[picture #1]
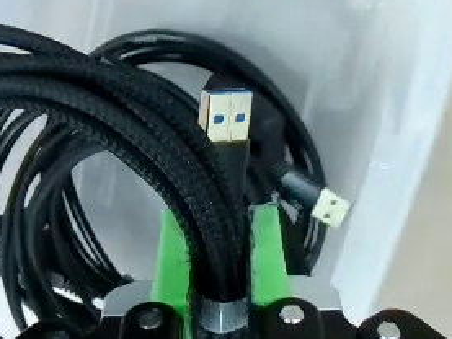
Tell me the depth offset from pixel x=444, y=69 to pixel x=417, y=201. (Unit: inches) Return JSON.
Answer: {"result_in": 5.2}
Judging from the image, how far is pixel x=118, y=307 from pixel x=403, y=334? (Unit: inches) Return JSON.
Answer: {"result_in": 2.3}
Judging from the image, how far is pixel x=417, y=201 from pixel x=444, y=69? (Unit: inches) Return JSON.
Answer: {"result_in": 5.6}
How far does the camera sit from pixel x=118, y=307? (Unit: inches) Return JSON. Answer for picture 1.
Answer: {"result_in": 4.8}
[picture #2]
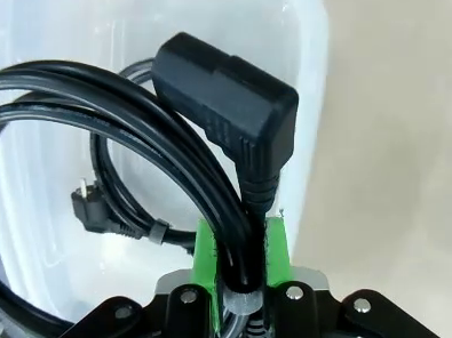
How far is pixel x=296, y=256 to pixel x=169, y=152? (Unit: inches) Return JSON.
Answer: {"result_in": 10.0}
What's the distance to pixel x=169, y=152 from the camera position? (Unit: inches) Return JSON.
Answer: {"result_in": 4.9}
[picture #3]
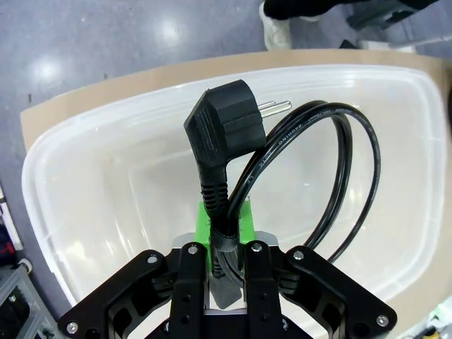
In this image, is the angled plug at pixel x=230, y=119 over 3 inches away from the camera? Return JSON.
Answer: {"result": true}
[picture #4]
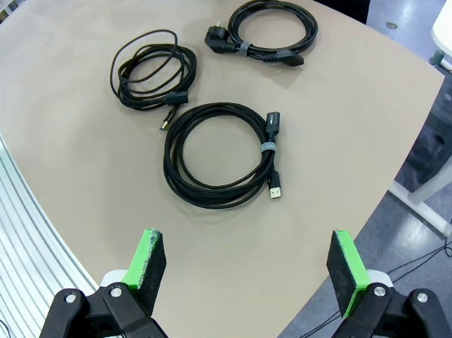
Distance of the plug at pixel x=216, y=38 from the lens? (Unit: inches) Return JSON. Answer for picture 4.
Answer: {"result_in": 17.5}
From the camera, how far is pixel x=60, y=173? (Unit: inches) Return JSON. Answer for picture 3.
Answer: {"result_in": 6.2}
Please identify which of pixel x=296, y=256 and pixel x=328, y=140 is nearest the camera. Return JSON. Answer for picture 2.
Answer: {"result": "pixel x=328, y=140"}
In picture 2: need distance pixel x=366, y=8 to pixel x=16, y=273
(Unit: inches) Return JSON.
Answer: {"result_in": 13.2}
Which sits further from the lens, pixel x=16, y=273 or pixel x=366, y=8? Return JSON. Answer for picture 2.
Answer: {"result": "pixel x=16, y=273"}
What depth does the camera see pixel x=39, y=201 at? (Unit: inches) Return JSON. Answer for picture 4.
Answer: {"result_in": 16.3}
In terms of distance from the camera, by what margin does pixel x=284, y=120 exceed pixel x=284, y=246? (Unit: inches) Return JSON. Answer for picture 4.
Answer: {"result_in": 2.5}
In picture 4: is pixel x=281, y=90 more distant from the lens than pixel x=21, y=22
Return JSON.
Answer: {"result": false}
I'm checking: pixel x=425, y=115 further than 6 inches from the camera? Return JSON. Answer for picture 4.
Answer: {"result": true}
